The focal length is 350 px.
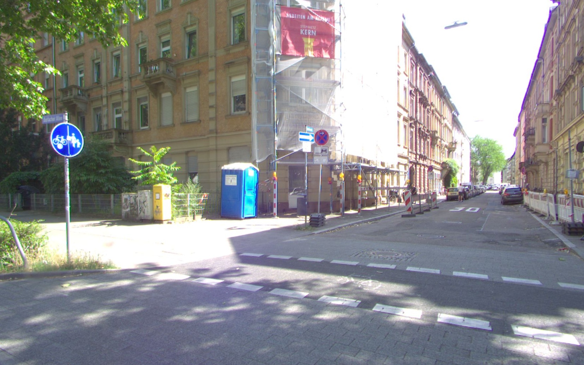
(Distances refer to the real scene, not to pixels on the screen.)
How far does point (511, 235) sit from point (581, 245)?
2405 millimetres

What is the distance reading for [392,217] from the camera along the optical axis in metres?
18.3

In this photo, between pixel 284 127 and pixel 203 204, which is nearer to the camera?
pixel 284 127

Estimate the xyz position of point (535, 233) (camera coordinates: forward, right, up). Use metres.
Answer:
(11.71, 8.08, -1.64)

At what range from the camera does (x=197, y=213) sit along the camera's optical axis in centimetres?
1416

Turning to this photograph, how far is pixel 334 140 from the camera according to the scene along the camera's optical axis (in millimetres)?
15829

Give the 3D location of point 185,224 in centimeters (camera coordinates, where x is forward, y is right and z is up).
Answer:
(1230, -383, -145)

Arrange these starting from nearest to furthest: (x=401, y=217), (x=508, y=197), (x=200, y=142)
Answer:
(x=401, y=217)
(x=200, y=142)
(x=508, y=197)

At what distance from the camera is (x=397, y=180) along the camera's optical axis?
32348mm

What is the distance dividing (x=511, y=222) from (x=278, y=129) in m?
10.8

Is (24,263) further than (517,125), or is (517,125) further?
(517,125)

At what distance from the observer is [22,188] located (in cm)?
2053

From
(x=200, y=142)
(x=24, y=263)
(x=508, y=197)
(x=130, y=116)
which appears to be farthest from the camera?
(x=508, y=197)

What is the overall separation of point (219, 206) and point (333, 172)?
632 centimetres

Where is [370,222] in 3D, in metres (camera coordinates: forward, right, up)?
(16.02, 3.60, -1.79)

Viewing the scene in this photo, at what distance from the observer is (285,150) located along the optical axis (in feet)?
58.4

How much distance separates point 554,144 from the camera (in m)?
30.4

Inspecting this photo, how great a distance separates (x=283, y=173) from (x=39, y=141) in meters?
19.2

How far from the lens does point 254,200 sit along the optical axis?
14806 millimetres

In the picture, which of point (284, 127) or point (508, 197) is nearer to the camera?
point (284, 127)

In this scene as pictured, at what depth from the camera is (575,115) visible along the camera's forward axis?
22.9m

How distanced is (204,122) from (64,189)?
787cm

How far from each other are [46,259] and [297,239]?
596 centimetres
